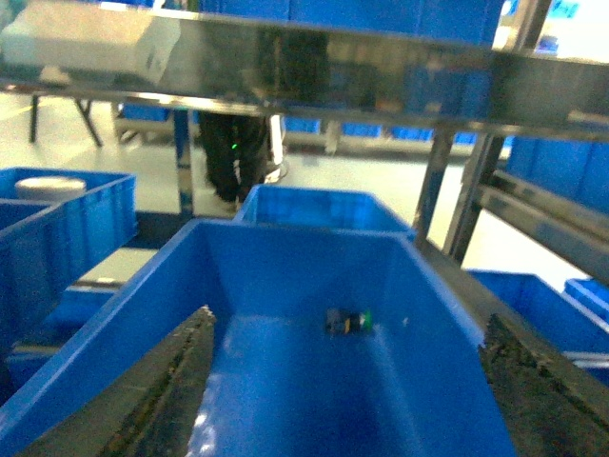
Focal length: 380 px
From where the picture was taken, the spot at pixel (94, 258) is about eight hundred eight millimetres away.
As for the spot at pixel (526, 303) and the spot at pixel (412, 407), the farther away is the spot at pixel (526, 303).
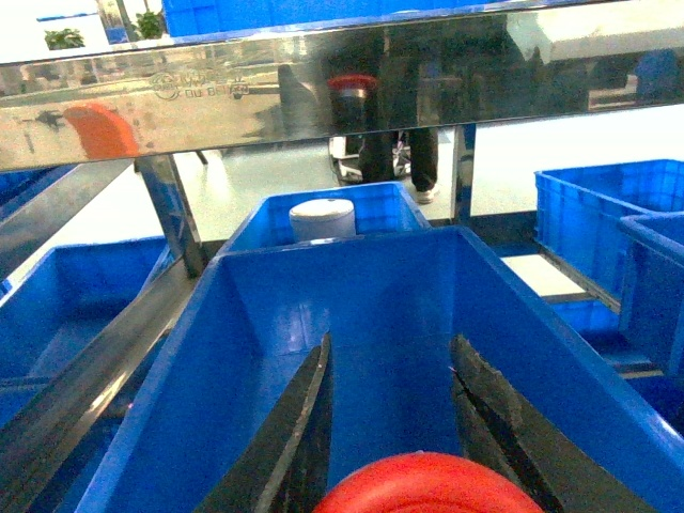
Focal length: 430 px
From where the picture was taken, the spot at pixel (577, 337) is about three hundred forty-six millimetres away.
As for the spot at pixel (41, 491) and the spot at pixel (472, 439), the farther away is the spot at pixel (41, 491).
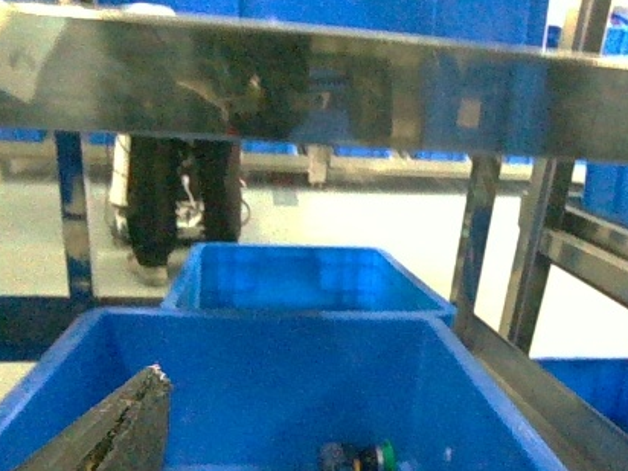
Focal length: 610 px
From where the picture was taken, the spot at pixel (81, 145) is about nine hundred twenty-four millimetres away.
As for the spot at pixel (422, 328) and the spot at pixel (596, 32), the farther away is the spot at pixel (596, 32).
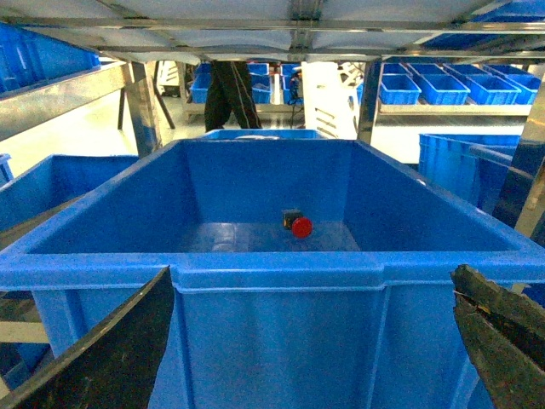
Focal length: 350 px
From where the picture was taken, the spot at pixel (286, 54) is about seven hundred fifty millimetres away.
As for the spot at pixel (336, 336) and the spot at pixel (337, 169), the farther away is the spot at pixel (337, 169).
